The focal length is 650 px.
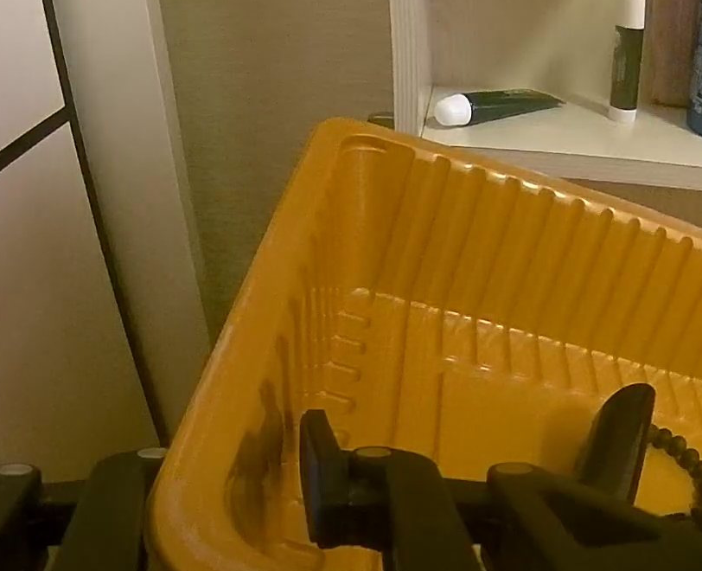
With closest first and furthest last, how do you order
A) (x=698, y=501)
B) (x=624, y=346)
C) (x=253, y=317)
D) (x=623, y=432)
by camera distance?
(x=253, y=317), (x=623, y=432), (x=698, y=501), (x=624, y=346)

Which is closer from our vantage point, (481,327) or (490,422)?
(490,422)

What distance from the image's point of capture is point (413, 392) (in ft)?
0.757

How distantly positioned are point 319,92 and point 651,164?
21.6 centimetres

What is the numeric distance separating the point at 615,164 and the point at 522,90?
9.7 cm

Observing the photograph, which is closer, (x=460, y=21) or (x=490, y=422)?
(x=490, y=422)

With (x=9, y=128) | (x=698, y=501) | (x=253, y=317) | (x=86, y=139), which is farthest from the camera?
(x=86, y=139)

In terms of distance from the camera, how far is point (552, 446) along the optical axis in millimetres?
225

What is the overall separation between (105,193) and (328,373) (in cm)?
25.8

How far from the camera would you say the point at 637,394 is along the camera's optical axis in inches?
8.15

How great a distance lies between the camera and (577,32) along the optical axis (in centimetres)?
34.0

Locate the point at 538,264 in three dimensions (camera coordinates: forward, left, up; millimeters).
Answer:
(267, -80, 9)

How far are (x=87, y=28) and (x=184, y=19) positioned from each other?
6.5 cm

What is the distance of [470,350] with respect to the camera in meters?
0.260

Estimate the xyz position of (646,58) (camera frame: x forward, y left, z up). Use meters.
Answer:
(0.331, -0.174, 0.128)

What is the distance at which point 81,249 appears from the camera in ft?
1.302

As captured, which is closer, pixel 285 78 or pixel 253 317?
pixel 253 317

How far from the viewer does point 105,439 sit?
0.446 m

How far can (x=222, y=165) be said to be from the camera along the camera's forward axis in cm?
44.5

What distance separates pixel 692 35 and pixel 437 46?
0.153 m

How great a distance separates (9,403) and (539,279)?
29.3 centimetres

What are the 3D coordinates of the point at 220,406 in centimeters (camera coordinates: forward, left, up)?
(11.7, 2.4, -2.3)

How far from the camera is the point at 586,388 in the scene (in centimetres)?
25.7
